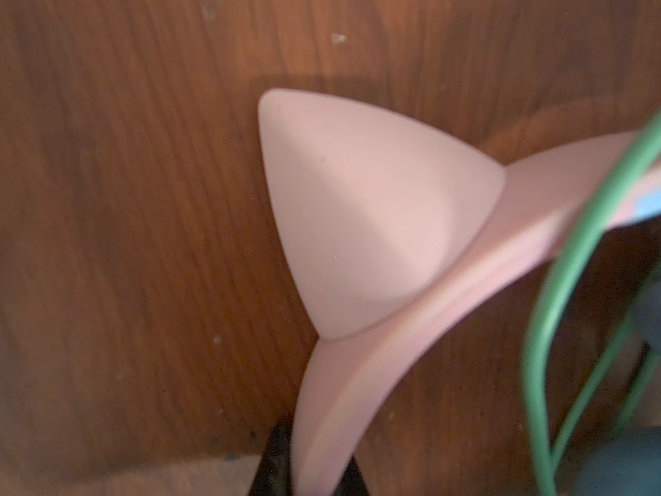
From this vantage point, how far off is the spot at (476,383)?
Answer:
4.6 inches
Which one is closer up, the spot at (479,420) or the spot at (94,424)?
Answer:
the spot at (94,424)
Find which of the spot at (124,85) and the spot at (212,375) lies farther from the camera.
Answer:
the spot at (212,375)
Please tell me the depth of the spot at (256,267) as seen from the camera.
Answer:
3.1 inches
